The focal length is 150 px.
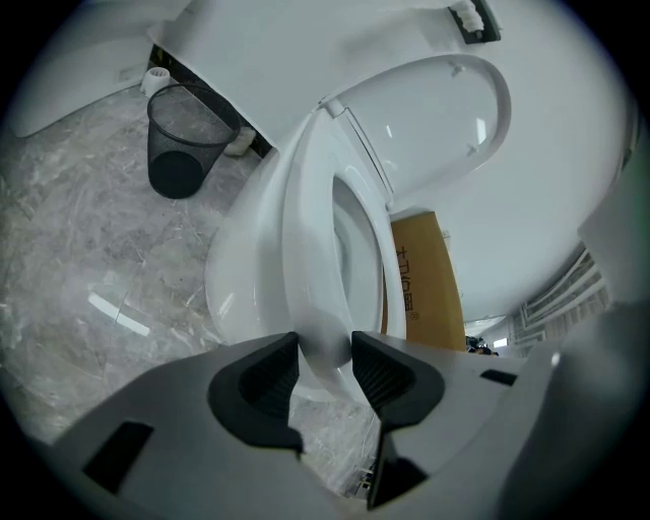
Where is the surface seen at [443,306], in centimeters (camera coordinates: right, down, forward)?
(46.2, 17.8, 50.3)

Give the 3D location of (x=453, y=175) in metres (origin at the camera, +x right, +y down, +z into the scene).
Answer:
(0.398, -0.267, 0.358)

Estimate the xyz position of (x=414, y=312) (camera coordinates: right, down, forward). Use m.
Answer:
(0.367, 0.211, 0.560)

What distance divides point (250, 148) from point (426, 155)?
77.2 cm

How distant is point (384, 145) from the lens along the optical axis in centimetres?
35.3

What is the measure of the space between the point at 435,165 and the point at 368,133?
9.59 inches

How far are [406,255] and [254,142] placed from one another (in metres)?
0.946

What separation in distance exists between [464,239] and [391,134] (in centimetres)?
99.2

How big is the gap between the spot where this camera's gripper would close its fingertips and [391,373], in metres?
0.057

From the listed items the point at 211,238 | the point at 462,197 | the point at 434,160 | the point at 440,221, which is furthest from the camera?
the point at 440,221

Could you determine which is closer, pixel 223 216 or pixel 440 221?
pixel 223 216

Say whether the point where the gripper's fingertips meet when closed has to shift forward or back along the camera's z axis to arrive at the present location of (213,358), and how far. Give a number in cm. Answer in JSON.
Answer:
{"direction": "back", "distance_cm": 5.7}

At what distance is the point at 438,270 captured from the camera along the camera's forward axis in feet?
1.915

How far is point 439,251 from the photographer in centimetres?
62.1

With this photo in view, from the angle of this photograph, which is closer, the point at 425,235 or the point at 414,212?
the point at 425,235

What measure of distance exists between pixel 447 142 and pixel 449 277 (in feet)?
1.655

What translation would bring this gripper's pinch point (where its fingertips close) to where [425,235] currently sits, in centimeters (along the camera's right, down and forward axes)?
(50.9, -18.7, 59.9)

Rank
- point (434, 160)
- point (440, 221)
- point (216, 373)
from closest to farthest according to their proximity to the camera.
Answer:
point (216, 373)
point (434, 160)
point (440, 221)

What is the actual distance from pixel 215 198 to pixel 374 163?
0.558m

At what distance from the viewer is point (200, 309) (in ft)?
1.260

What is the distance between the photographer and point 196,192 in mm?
429

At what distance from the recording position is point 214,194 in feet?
1.586

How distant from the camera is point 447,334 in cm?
44.6

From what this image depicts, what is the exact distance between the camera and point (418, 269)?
2.105 feet

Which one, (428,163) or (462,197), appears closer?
(428,163)

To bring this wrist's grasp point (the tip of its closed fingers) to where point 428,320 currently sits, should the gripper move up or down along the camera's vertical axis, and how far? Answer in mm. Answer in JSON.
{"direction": "down", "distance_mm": 180}

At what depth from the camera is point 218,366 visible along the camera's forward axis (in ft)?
0.158
